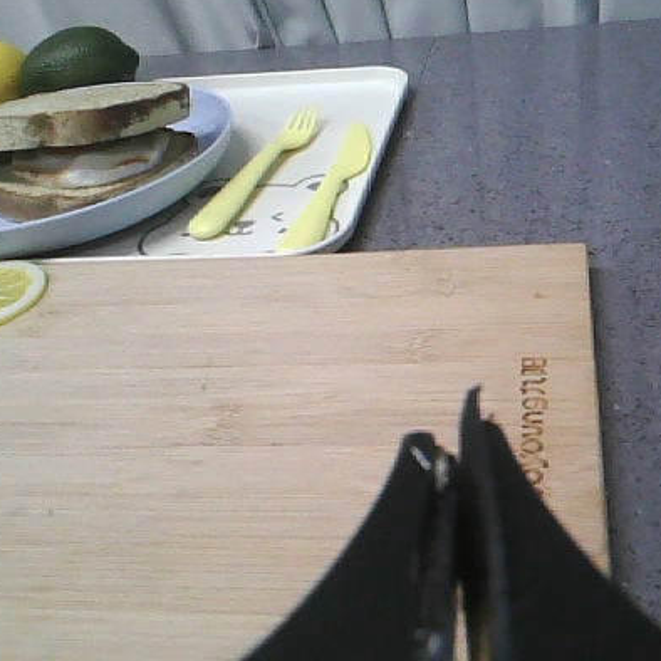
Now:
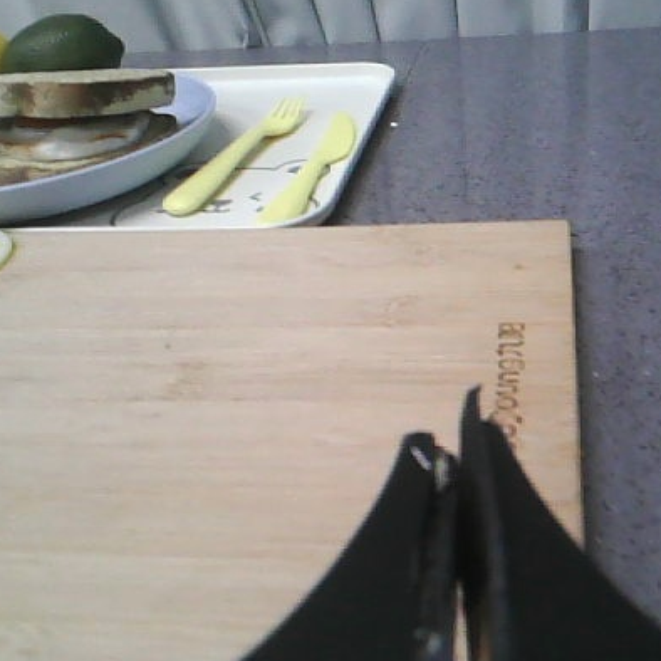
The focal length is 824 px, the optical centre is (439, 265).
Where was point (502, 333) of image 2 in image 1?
[525, 368]
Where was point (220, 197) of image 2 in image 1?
[243, 217]
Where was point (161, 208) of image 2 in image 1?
[187, 232]
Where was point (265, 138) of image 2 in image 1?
[284, 152]
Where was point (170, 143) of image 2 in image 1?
[191, 166]
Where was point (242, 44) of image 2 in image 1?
[254, 45]
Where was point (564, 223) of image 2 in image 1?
[581, 246]
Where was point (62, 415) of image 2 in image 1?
[109, 463]
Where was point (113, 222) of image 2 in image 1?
[141, 247]
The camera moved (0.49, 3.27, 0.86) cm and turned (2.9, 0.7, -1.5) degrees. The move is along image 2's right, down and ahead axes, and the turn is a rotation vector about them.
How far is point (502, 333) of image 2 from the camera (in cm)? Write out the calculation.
Same point in image 1: (525, 368)
Lens distortion: small
With the camera's turn undone = (525, 368) rotated by (-2.9, -0.7, 1.5) degrees = (512, 413)
Disparity in y = 413 - 333 = 80 px
Pixels from centre = 413 - 265 = 148 px
Depth = (focal length × move down - pixels from centre × move ahead) / disparity = (824 × 3.27 - 148 × 0.86) / 80 = (2694.48 - 127.28) / 80 = 2567.2 / 80 = 32.1 cm
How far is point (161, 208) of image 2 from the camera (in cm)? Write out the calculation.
Same point in image 1: (187, 232)
Lens distortion: small
With the camera's turn undone = (187, 232) rotated by (-2.9, -0.7, 1.5) degrees = (177, 267)
Disparity in y = 267 - 208 = 59 px
Pixels from centre = 267 - 265 = 2 px
Depth = (focal length × move down - pixels from centre × move ahead) / disparity = (824 × 3.27 - 2 × 0.86) / 59 = (2694.48 - 1.72) / 59 = 2692.76 / 59 = 45.6 cm
